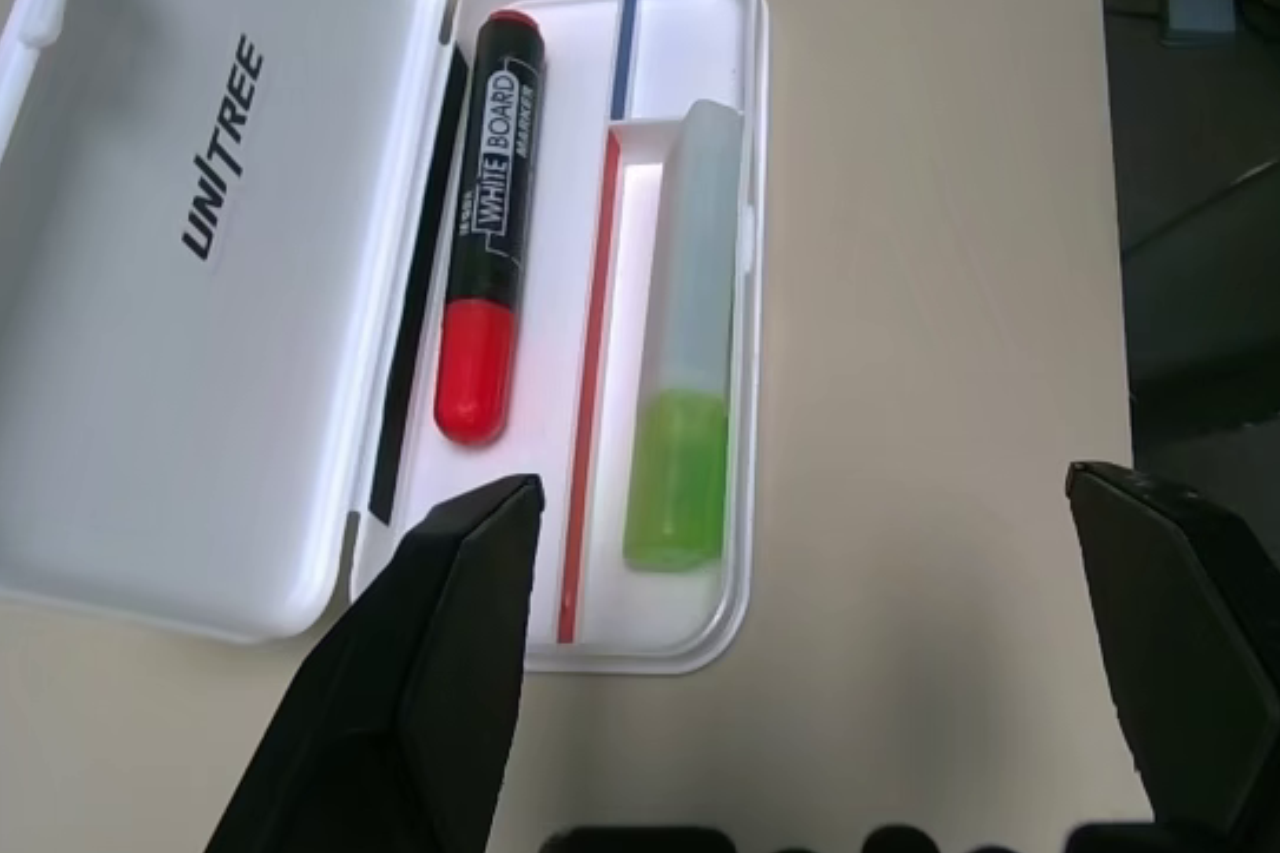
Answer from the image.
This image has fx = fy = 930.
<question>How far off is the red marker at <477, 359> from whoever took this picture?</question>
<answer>21.7 centimeters</answer>
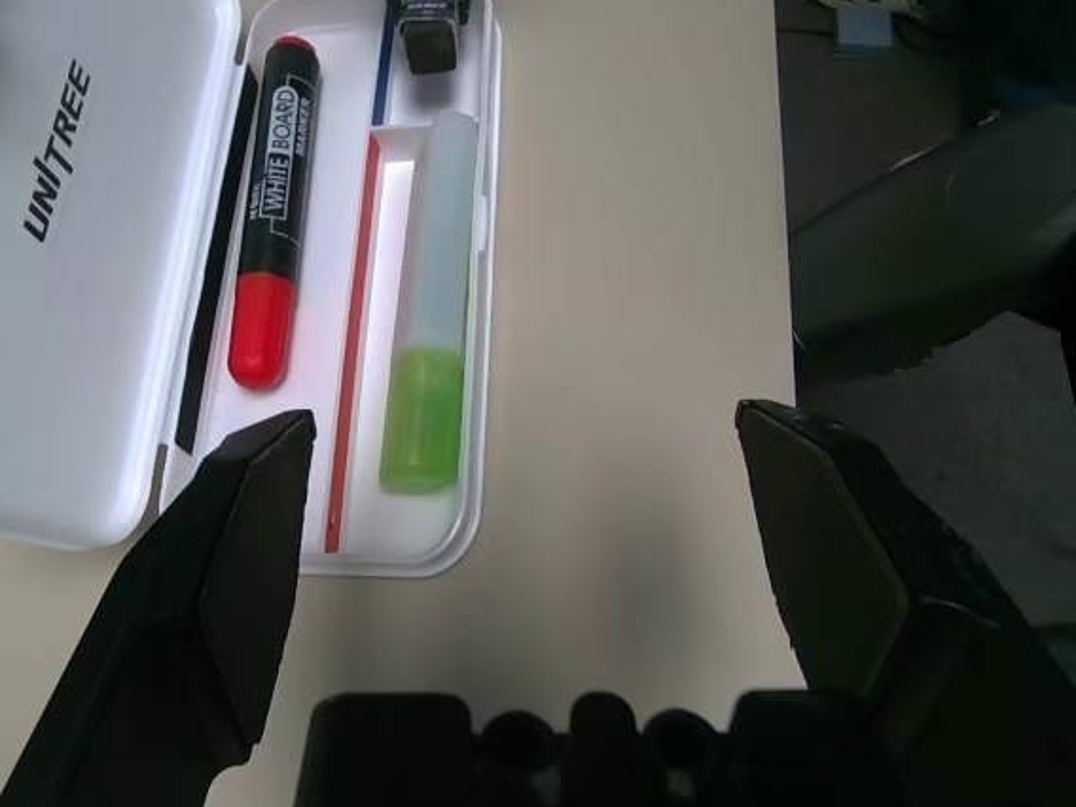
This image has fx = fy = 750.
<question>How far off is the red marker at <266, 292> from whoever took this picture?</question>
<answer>21.9 centimeters</answer>
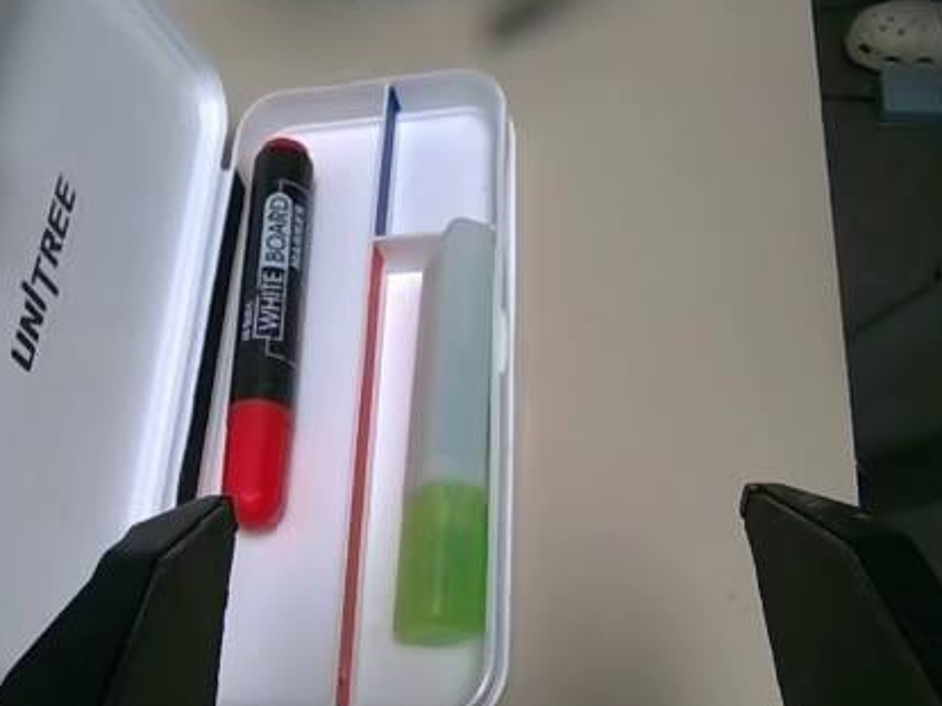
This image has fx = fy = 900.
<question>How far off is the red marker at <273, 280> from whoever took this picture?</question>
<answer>25.2 centimeters</answer>
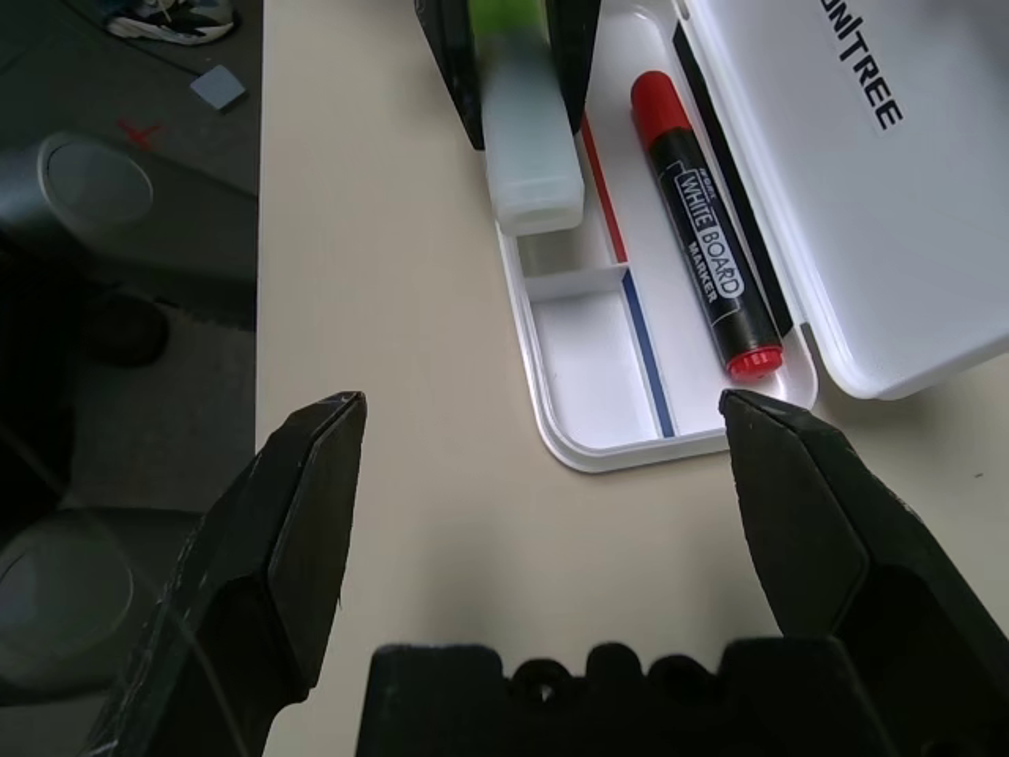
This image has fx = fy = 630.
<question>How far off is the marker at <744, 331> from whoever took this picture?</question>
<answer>19.4 centimeters</answer>
